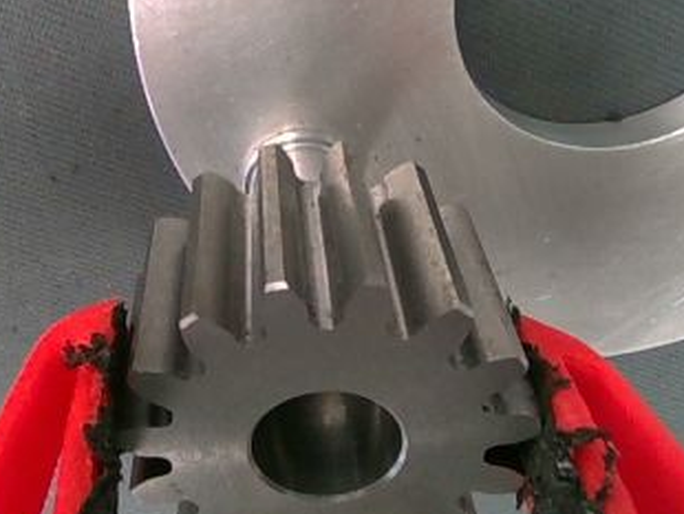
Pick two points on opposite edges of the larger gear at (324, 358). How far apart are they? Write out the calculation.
Actual size: about 3.6 cm
Edge pixels: (133, 358), (524, 358)
Size in pixels = 524 - 133 = 391 px
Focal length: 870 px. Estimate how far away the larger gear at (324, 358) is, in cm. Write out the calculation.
Depth = focal length * actual size / size in pixels = 870 * 3.6 / 391 = 8.0 cm
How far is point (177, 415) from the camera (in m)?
0.083
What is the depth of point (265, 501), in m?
0.088
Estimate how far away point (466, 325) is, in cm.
7.7
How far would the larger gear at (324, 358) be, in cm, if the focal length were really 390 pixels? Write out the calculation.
Depth = focal length * actual size / size in pixels = 390 * 3.6 / 391 = 3.6 cm
